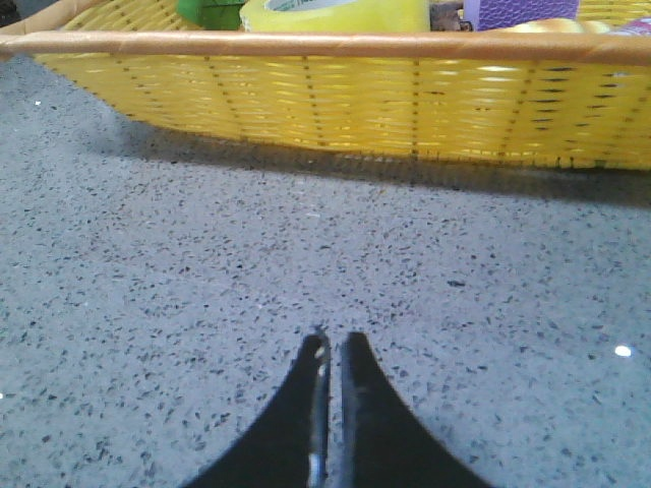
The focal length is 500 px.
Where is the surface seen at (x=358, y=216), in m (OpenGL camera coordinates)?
(0.013, 0.008, -0.226)

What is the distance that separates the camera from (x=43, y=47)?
0.231m

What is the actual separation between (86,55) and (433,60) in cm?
15.8

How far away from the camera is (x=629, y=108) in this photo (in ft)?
0.639

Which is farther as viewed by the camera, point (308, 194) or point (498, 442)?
point (308, 194)

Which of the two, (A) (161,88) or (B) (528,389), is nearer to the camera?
(B) (528,389)

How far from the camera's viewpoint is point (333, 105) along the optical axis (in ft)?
0.749

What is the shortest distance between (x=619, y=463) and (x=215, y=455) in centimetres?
11.2

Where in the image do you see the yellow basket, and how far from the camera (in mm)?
(335, 96), 223 mm

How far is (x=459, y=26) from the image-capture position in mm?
344

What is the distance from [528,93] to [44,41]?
8.41 inches

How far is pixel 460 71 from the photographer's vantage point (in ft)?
0.640

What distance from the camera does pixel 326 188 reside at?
0.245m

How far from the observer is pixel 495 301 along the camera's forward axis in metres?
0.182

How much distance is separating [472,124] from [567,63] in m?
0.047

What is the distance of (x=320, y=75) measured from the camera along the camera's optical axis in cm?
21.3

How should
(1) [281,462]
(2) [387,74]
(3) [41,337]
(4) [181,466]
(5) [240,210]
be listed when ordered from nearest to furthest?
(1) [281,462] → (4) [181,466] → (3) [41,337] → (2) [387,74] → (5) [240,210]

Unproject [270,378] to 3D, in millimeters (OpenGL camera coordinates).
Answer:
(-19, -47, -161)
